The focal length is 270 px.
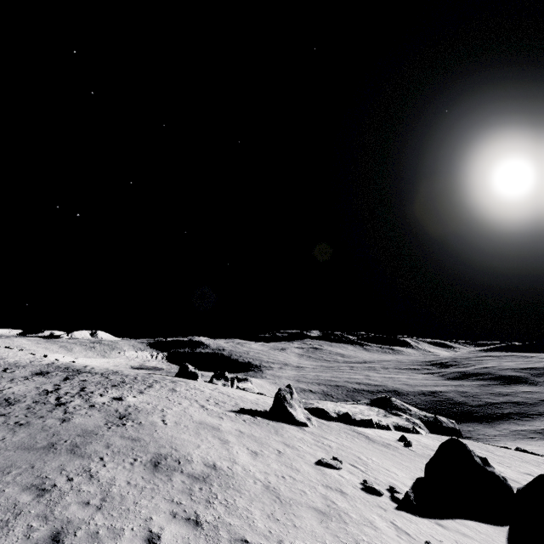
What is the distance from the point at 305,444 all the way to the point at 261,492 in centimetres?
750

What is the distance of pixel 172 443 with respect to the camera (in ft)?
37.4

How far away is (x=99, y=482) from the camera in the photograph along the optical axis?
7.93 metres

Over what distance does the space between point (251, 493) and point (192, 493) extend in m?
1.86

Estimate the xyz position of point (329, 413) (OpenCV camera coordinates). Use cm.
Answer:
(564, 1390, 2672)

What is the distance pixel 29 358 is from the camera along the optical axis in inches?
1533

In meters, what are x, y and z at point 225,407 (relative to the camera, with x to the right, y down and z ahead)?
(-3.48, 10.17, 20.41)

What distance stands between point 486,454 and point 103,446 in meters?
32.9

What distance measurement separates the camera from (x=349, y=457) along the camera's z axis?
14.9 m

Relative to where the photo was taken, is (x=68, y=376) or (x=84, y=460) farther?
(x=68, y=376)

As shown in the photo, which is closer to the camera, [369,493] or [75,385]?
[369,493]

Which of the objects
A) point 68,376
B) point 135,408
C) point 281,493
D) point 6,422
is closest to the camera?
point 281,493

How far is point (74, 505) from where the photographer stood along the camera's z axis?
6789 millimetres

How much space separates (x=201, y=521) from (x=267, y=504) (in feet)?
7.29

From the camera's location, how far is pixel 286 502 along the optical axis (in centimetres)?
845

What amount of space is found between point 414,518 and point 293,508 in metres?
4.73

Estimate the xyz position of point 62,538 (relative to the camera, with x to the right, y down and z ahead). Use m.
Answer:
(-4.39, 5.59, 5.70)

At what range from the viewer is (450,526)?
31.7ft

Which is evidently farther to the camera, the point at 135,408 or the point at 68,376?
the point at 68,376

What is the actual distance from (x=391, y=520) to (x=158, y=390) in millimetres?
18982

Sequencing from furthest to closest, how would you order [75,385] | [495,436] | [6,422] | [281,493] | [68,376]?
[495,436] → [68,376] → [75,385] → [6,422] → [281,493]

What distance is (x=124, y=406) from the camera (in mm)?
16203

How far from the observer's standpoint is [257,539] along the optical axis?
650 cm
